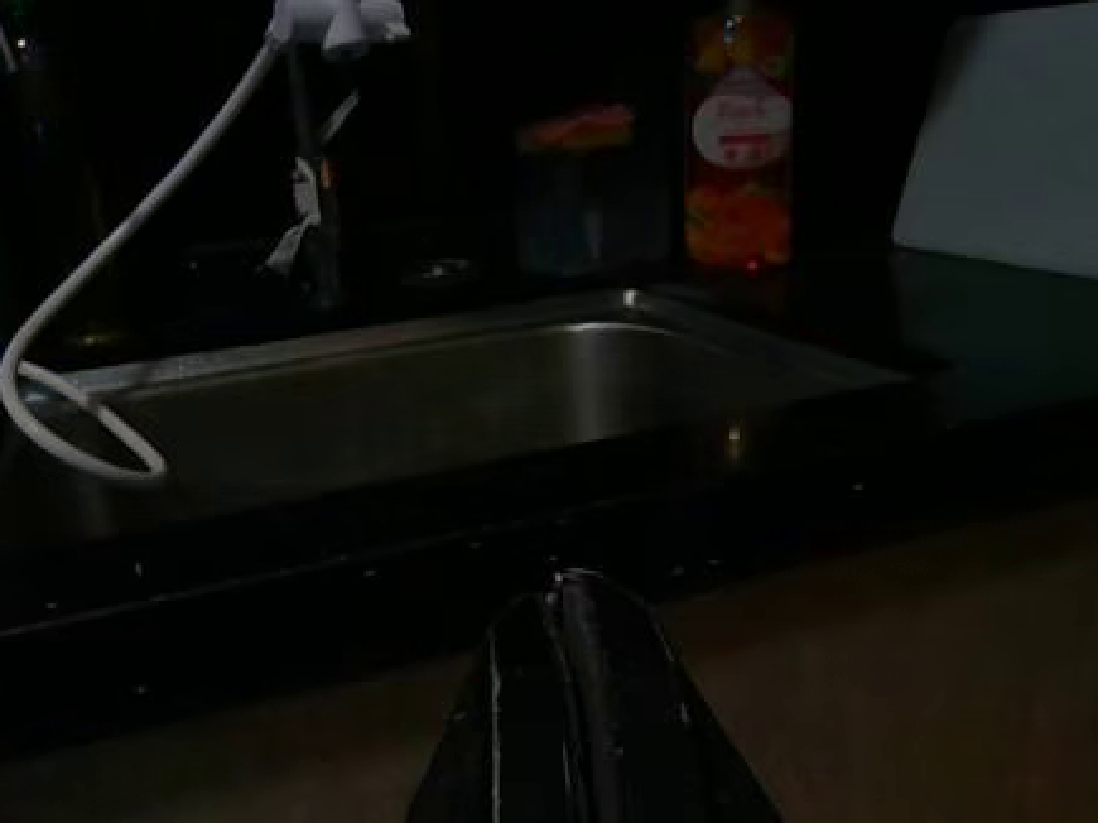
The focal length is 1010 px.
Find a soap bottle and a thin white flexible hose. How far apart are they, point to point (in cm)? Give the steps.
Soap bottle: pixel (738, 177), depth ≈ 81.0 cm
Thin white flexible hose: pixel (13, 367), depth ≈ 63.6 cm
Offset in the image plane ≈ 52.9 cm
Depth offset = 81.0 − 63.6 = 17.4 cm
Total distance = √(offset in the image plane² + depth offset²) = √(52.9² + 17.4²) = 55.7 cm
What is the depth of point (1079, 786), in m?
0.618
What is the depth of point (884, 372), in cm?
60.2
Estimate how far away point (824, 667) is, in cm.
51.0
